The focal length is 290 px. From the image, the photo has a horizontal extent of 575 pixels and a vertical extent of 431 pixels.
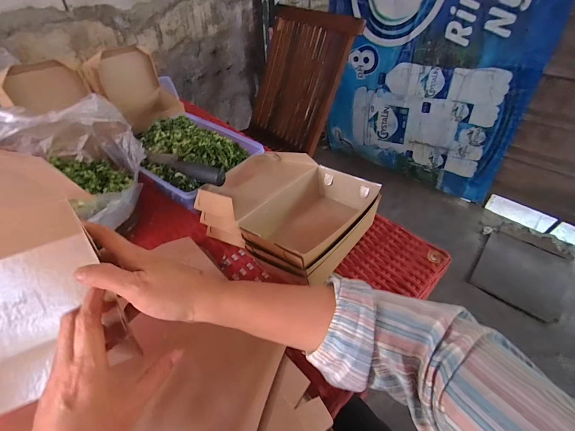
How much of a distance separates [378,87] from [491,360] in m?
1.465

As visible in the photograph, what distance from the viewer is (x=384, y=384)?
0.268 m

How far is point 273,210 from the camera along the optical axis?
416 mm

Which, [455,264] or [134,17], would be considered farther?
[455,264]

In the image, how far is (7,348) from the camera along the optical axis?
299 mm

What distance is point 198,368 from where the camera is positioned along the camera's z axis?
0.312 metres

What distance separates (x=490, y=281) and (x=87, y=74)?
5.833 feet

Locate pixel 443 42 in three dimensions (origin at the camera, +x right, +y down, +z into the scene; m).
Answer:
(0.637, -0.708, 1.173)

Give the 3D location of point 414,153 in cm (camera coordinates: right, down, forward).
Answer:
(70.4, -34.2, 159.1)

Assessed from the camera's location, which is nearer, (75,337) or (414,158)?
(75,337)

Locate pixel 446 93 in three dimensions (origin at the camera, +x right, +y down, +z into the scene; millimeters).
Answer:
(712, -550, 1290)

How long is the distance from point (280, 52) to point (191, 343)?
1.234m

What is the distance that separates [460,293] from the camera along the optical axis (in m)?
1.215

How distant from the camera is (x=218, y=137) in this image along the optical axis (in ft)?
1.824

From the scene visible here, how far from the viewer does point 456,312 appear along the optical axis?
0.270 metres

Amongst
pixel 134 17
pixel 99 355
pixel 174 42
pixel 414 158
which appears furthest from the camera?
pixel 414 158

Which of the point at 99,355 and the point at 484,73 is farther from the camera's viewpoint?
the point at 484,73

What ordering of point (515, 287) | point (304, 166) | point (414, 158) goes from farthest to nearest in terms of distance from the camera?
point (414, 158)
point (515, 287)
point (304, 166)

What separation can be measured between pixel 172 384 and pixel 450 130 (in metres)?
1.548

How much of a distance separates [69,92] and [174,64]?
844 mm

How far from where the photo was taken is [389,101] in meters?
1.469

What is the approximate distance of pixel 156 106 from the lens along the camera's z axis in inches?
27.56

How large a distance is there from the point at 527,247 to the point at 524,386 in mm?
1572
